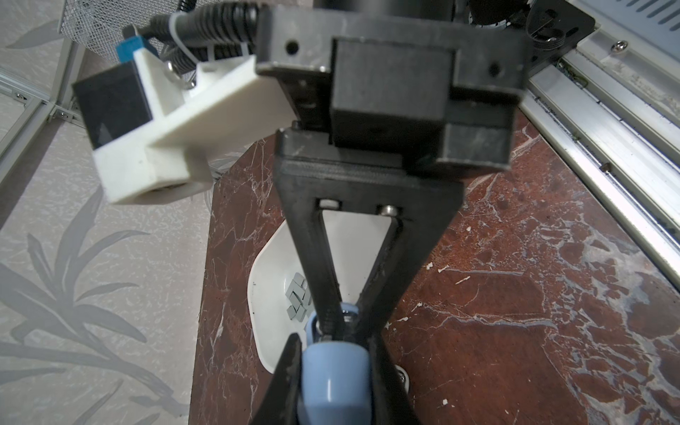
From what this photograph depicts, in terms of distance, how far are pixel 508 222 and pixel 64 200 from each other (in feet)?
2.671

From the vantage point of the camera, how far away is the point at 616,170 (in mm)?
197

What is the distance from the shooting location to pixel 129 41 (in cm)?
9.8

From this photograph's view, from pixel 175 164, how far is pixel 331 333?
88 mm

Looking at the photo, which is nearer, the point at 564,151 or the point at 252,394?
the point at 564,151

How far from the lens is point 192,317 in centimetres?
59.7

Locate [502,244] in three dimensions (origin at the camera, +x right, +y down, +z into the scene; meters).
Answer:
(0.157, 0.030, 0.229)

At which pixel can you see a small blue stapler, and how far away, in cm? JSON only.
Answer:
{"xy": [333, 371], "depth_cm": 7.4}

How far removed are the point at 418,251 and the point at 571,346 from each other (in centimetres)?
19.6

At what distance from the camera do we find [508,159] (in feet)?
0.193

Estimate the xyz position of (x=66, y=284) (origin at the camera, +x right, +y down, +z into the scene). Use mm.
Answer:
(-533, 133, 465)

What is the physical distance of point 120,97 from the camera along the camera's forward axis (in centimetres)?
8.8

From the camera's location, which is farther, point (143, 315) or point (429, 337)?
point (143, 315)

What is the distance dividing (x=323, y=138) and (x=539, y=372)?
24.3cm

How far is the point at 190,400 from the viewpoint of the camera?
20.57 inches

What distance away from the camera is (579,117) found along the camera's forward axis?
0.724 feet

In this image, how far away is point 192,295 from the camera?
0.619m
